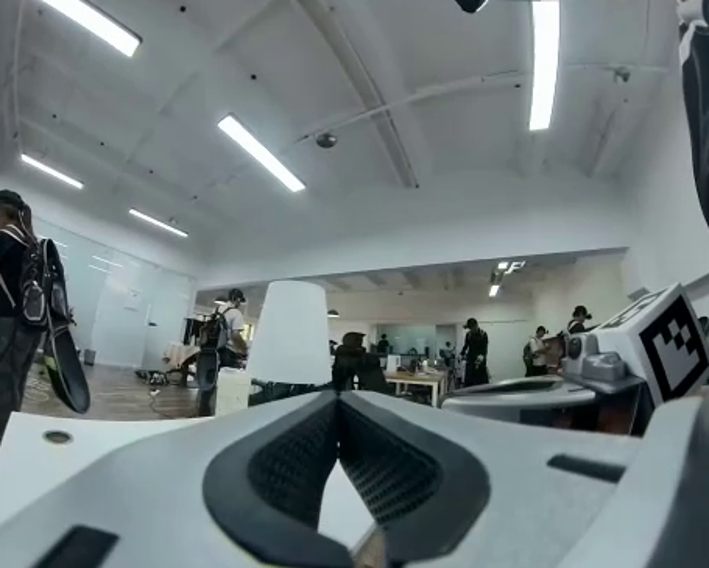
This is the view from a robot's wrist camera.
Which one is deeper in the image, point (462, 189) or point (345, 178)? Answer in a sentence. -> Of point (345, 178) and point (462, 189), the one farther from the camera is point (345, 178).
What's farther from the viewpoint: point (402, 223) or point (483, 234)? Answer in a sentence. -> For point (402, 223) versus point (483, 234), the deeper object is point (402, 223).
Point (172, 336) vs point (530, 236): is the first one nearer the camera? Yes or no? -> no
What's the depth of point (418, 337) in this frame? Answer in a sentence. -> From the viewpoint of this photo, point (418, 337) is 485 cm away.
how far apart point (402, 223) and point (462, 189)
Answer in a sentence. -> The vector from point (402, 223) to point (462, 189) has a length of 93 cm.
